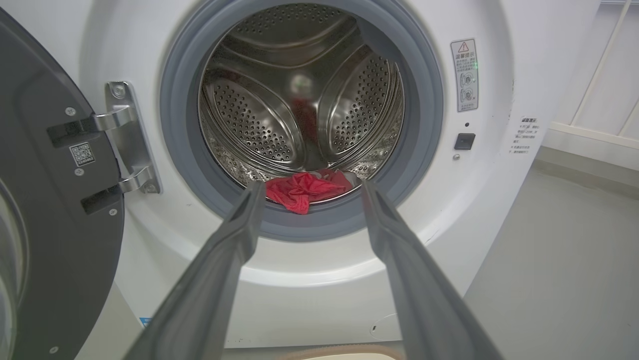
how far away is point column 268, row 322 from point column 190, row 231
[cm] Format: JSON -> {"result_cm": 23.6}
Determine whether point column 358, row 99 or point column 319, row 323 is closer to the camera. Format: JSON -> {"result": "point column 319, row 323"}
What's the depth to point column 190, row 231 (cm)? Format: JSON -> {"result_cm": 36.2}
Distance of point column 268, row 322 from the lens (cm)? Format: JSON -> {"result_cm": 45.5}
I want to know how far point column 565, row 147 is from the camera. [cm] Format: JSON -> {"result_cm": 136.0}
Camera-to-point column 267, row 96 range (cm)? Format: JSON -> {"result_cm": 63.6}
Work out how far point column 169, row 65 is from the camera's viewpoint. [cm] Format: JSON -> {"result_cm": 25.3}
